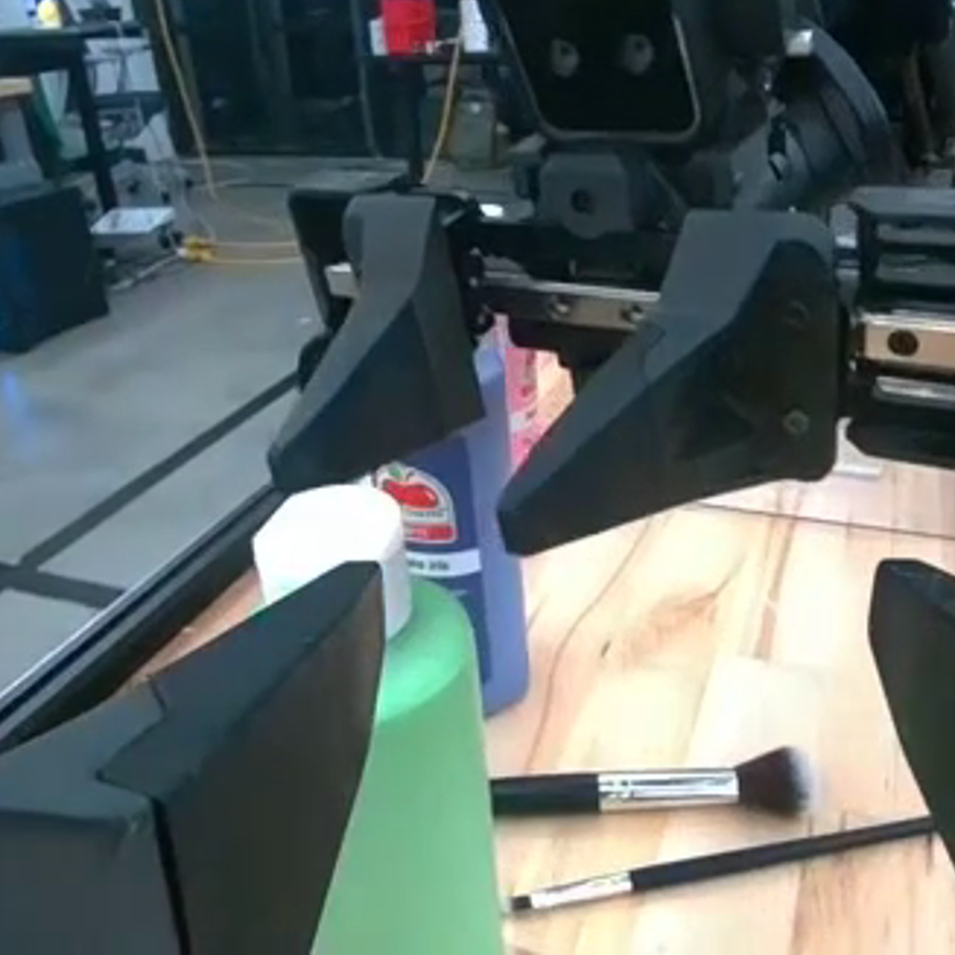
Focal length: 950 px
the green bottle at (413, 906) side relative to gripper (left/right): left
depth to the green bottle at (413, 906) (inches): 7.2
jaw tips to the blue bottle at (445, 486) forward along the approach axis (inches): 7.5
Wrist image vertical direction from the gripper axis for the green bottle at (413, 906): down
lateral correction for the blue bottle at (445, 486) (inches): 1.9 to the left
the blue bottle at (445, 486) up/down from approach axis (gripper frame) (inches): 2.6 down
